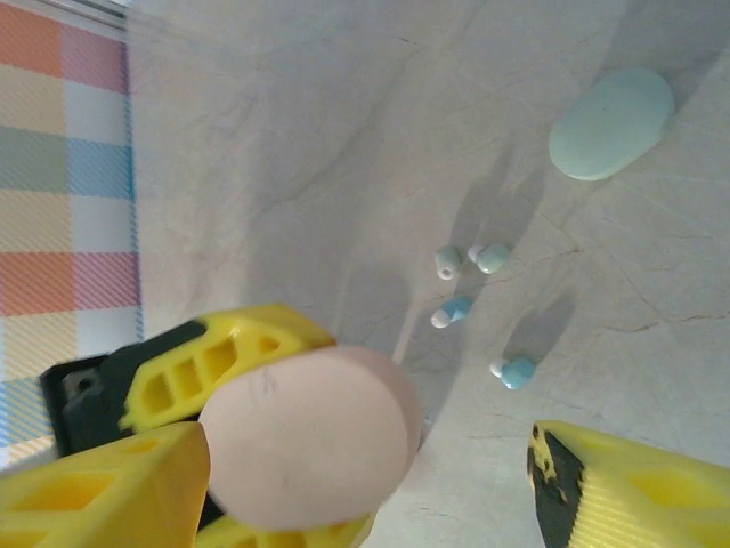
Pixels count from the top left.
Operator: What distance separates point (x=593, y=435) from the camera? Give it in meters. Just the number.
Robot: 0.083
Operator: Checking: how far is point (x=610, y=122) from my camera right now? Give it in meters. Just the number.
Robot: 0.222
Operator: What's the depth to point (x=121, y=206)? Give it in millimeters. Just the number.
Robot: 723
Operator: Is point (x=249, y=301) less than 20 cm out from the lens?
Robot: No.
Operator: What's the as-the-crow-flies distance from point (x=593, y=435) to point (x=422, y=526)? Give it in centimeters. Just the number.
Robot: 30.5
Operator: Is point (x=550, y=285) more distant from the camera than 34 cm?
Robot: No.
